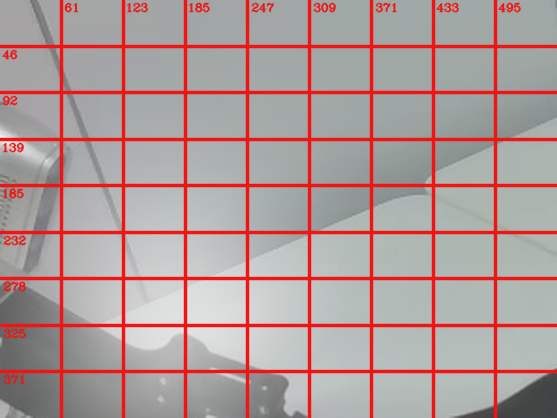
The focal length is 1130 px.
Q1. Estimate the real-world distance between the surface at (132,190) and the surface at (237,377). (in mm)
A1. 397

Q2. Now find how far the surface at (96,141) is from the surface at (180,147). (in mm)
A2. 61

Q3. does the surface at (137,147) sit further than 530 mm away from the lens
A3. Yep.

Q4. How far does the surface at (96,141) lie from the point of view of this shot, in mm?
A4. 837

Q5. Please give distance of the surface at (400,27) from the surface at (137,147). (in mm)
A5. 222

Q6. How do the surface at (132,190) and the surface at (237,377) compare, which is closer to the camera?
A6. surface at (237,377)

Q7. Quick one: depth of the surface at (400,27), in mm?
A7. 881

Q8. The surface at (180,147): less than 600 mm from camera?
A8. Nope.

